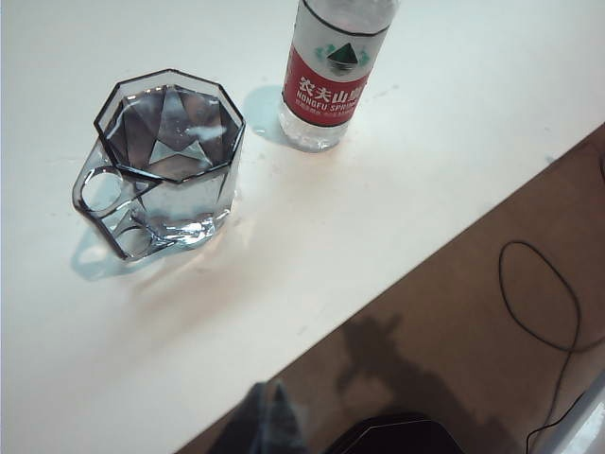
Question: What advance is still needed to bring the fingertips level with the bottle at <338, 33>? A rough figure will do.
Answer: 25 cm

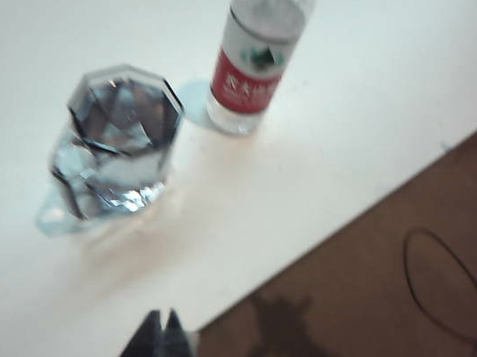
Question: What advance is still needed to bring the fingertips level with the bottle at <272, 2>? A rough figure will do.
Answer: 26 cm

